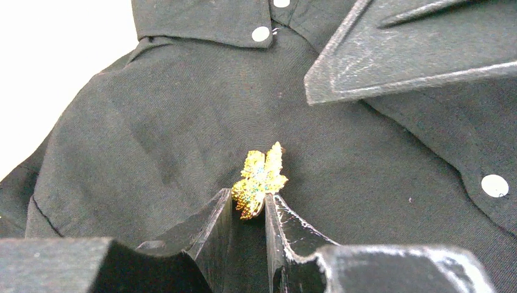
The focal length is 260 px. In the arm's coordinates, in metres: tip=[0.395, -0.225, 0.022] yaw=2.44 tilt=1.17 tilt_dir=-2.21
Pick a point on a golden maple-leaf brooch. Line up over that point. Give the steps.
Golden maple-leaf brooch: pixel (263, 181)
Spot straight below the gripper: (248, 193)
Gap right in the picture ~ 0.010 m
Gap up in the picture ~ 0.005 m
Picture right, in the arm's axes = (cos(yaw), sin(yaw)) = (cos(2.44), sin(2.44)) = (-0.764, 0.645)
Picture up, in the arm's axes = (-sin(yaw), cos(yaw)) = (-0.645, -0.764)
Move = gap right * picture right + gap up * picture up = 0.010 * (-0.764, 0.645) + 0.005 * (-0.645, -0.764) = (-0.011, 0.003) m
Goal = tip + move = (0.395, -0.225) + (-0.011, 0.003) = (0.384, -0.222) m
Length of the move = sqrt((-0.011)**2 + 0.003**2) = 0.011 m
Lined up to begin with (within 0.02 m)? 0.011 < 0.02, so yes
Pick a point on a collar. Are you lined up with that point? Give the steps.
Collar: pixel (225, 21)
Spot straight below the gripper: (248, 193)
Gap right in the picture ~ -0.015 m
Gap up in the picture ~ 0.116 m
Picture right, in the arm's axes = (cos(yaw), sin(yaw)) = (cos(2.44), sin(2.44)) = (-0.764, 0.645)
Picture up, in the arm's axes = (-sin(yaw), cos(yaw)) = (-0.645, -0.764)
Move = gap right * picture right + gap up * picture up = -0.015 * (-0.764, 0.645) + 0.116 * (-0.645, -0.764) = (-0.063, -0.098) m
Goal = tip + move = (0.395, -0.225) + (-0.063, -0.098) = (0.332, -0.323) m
Length of the move = sqrt((-0.063)**2 + (-0.098)**2) = 0.117 m
Lined up (within 0.02 m)? 0.117 >= 0.02, so no
